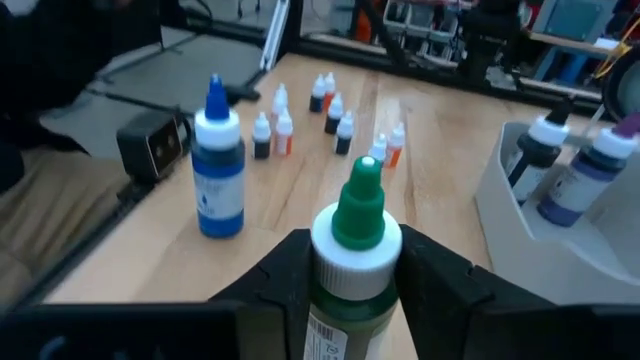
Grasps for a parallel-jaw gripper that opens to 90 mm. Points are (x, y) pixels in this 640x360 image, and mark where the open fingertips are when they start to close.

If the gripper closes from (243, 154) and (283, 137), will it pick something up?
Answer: No

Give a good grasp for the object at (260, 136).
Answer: [[247, 132], [275, 155]]

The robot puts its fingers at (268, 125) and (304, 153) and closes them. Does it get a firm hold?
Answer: Yes

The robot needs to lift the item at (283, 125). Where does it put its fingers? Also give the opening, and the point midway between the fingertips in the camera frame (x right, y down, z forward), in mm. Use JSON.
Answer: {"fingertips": [[271, 125], [299, 154]], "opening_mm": 62, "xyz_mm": [-39, -46, 352]}

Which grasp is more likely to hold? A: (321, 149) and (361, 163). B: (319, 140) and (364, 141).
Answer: B

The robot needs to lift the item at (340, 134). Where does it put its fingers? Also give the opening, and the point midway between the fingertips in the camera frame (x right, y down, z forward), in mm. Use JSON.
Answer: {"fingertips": [[325, 137], [359, 144]], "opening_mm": 39, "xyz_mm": [24, -45, 365]}

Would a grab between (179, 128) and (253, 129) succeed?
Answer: Yes

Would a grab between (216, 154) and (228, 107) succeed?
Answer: Yes

